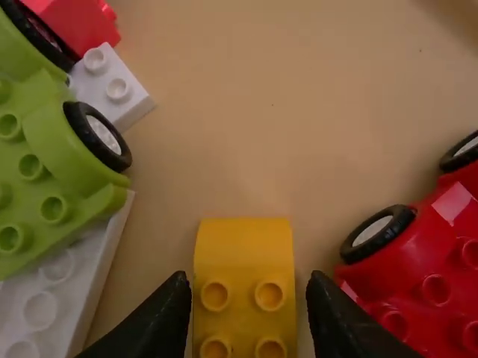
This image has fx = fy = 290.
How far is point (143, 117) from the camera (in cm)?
12.3
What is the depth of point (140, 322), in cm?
6.1
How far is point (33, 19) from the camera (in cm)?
10.2
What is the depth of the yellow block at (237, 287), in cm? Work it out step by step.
True span ≈ 3.0 cm
Opposite edges: (193, 287), (295, 287)
Span in pixels = 295 - 193 = 102 px
Depth = focal length × true span / span in pixels = 290 × 3.0 / 102 = 8.5 cm
